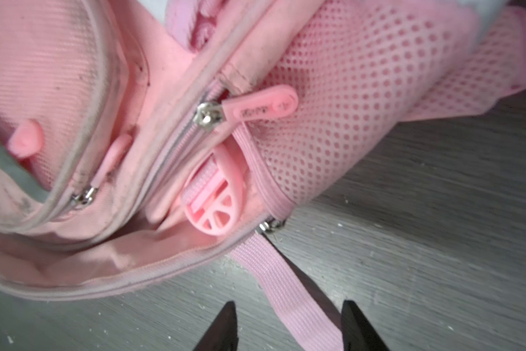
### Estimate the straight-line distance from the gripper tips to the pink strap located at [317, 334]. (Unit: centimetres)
Around 7.2 centimetres, I'd say.

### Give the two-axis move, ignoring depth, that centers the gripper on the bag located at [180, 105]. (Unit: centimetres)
4.3 centimetres left and 7.2 centimetres up, then it's aligned.

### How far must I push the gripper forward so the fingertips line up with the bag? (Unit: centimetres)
3.3 centimetres or so.

